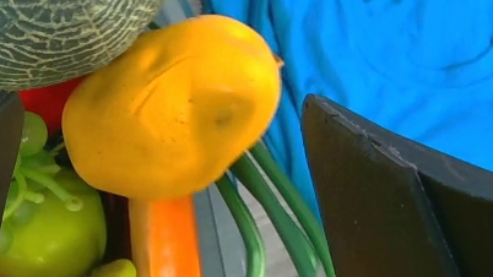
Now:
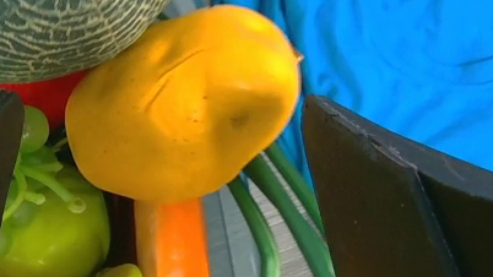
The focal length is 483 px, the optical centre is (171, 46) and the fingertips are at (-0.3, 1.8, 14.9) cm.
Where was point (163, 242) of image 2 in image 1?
[156, 238]
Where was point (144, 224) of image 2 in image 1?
[137, 222]
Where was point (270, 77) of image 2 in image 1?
[251, 81]
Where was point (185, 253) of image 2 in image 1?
[177, 248]
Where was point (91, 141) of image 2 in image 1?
[86, 144]
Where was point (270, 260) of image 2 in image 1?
[256, 253]
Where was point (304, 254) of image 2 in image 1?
[288, 248]
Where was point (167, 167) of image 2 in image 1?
[156, 166]
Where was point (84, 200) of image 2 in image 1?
[80, 199]
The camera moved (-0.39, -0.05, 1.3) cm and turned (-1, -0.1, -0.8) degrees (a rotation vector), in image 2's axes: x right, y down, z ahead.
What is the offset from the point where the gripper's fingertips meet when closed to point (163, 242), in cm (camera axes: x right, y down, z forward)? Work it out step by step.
Same point in image 1: (156, 238)
Lens distortion: small
Corrected for the turn = (156, 238) rotated by (1, 0.1, 0.8) degrees = (154, 228)
Shift in y = 228 − 242 = -14 px
Pixels from centre = 228 − 46 = 182 px
Depth = (focal length × move down − pixels from centre × move ahead) / shift = (483 × (-0.05) − 182 × 1.3) / (-14) = (-24.15 − 236.6) / (-14) = -260.75 / (-14) = 18.6 cm
Right of the camera = (x − centre x) × depth / focal length = (163 − 171) × 18.6 / 483 = -0.3 cm
Down from the camera = (y − centre y) × depth / focal length = (242 − 46) × 18.6 / 483 = 7.5 cm
Offset = (right, down, depth) − fingertips = (-0.3, 7.5, 18.6) − (-0.3, 1.8, 14.9) = (0.0, 5.7, 3.7) cm
Would closing now pinch that exact spot? no
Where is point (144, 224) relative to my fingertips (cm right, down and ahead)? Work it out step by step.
Same point in image 1: (137, 222)
Lens distortion: small, but the point shifts too little to triangulate reliably
Estimated depth ≈ 19.9 cm
Right of the camera = (x − centre x) × depth / focal length = (144 − 171) × 19.9 / 483 = -1.1 cm
Down from the camera = (y − centre y) × depth / focal length = (224 − 46) × 19.9 / 483 = 7.3 cm
Offset = (right, down, depth) − fingertips = (-1.1, 7.3, 19.9) − (-0.3, 1.8, 14.9) = (-0.8, 5.5, 5.0) cm
Would closing now pinch that exact spot? no
